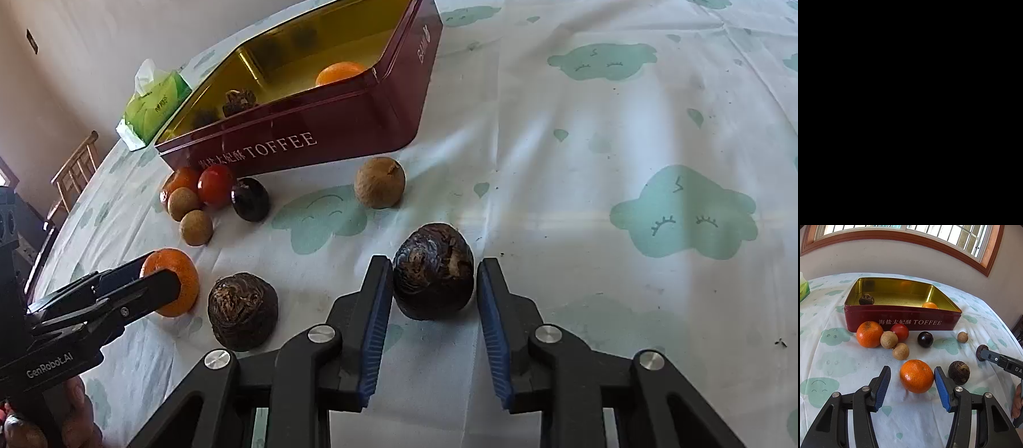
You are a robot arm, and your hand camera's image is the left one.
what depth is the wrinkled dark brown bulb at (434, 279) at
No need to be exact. Estimated at 112 mm.
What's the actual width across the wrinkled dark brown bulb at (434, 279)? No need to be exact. The wrinkled dark brown bulb at (434, 279): about 27 mm.
